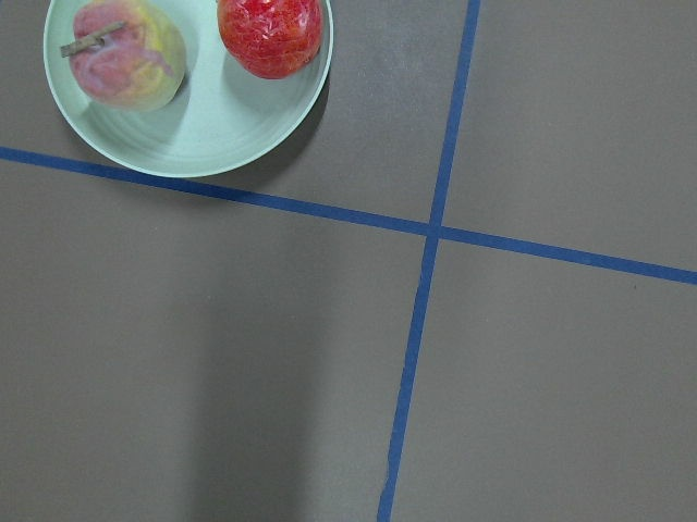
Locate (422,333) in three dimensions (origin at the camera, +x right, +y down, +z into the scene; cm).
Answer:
(5.8, 5.9, 39.9)

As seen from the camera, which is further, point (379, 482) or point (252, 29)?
point (379, 482)

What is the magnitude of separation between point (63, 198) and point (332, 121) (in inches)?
9.00

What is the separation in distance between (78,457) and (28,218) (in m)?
0.20

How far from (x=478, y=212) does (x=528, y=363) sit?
0.13 meters

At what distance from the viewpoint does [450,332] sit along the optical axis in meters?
0.40

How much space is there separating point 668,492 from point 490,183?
278 millimetres

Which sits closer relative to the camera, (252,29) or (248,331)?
(252,29)

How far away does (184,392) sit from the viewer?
0.40 metres

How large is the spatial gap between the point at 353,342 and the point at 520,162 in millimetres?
198

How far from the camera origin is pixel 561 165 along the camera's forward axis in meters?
0.41

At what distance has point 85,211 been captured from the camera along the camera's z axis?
409 millimetres

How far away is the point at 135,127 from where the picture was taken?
405mm

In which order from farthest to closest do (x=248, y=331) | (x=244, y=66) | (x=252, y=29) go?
(x=248, y=331) → (x=244, y=66) → (x=252, y=29)

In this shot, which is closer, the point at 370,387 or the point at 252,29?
the point at 252,29

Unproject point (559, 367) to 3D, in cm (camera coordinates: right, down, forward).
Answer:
(16.6, 8.5, 39.6)

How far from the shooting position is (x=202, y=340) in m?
0.40

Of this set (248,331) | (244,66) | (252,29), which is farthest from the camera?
(248,331)

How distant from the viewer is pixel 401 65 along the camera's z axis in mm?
415

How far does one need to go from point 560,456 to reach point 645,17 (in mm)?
364

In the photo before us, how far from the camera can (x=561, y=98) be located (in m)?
0.41

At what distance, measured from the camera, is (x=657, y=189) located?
0.40m

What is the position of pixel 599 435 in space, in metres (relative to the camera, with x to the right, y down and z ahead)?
(0.196, 0.138, 0.392)
